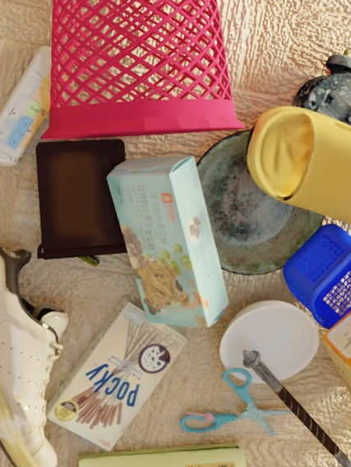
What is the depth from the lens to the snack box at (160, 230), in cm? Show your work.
Edges: (148, 157), (190, 327)
Real span parallel to the image plane ≈ 17.6 cm
Span in pixels = sqrt((190 - 148)^2 + (327 - 157)^2) = 175 px
Focal length ≈ 750 px
Depth = focal length * real span / span in pixels = 750 * 17.6 / 175 = 75.4 cm
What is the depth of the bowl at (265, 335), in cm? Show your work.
Edges: (219, 342), (319, 342)
Real span parallel to the image plane ≈ 11.0 cm
Span in pixels = 319 - 219 = 100 px
Depth = focal length * real span / span in pixels = 750 * 11.0 / 100 = 82.5 cm
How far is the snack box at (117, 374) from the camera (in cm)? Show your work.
Edges: (159, 323), (79, 436)
Real span parallel to the image plane ≈ 14.8 cm
Span in pixels = sqrt((159 - 79)^2 + (436 - 323)^2) = 138 px
Depth = focal length * real span / span in pixels = 750 * 14.8 / 138 = 80.4 cm
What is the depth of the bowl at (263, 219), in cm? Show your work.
Edges: (200, 158), (287, 260)
Real span parallel to the image plane ≈ 14.5 cm
Span in pixels = sqrt((287 - 200)^2 + (260 - 158)^2) = 134 px
Depth = focal length * real span / span in pixels = 750 * 14.5 / 134 = 81.2 cm
